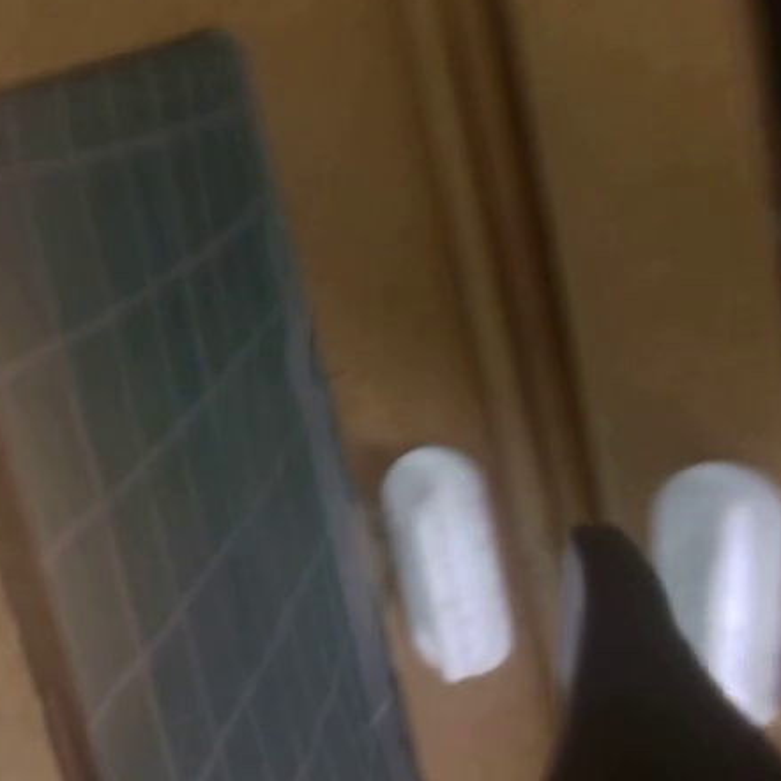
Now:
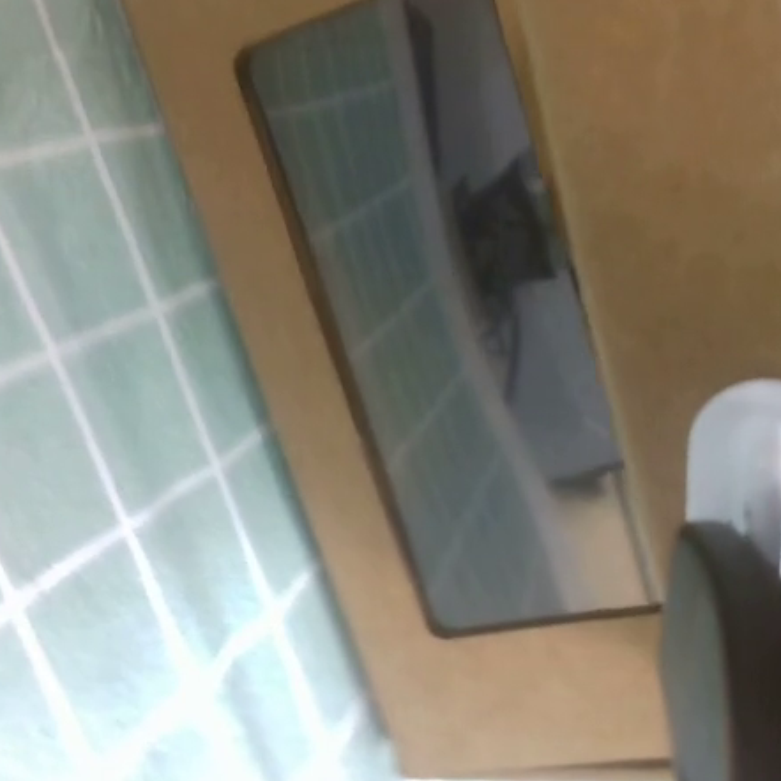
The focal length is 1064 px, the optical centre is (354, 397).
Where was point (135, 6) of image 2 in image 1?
out of view
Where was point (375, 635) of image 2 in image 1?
out of view
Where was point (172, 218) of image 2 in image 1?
out of view
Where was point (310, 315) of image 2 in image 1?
out of view
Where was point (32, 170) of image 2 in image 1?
out of view
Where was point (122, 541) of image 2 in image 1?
out of view
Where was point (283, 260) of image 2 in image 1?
out of view
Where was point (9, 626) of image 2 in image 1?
out of view
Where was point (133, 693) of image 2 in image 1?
out of view
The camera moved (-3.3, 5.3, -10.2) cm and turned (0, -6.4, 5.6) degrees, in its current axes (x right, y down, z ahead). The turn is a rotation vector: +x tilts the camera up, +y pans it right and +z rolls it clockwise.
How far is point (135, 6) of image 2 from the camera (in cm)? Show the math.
Match in image 1: out of view, so can't triangulate
Depth ≈ 30.8 cm
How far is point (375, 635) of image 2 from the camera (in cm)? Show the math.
Match in image 1: out of view, so can't triangulate
Depth ≈ 34.2 cm
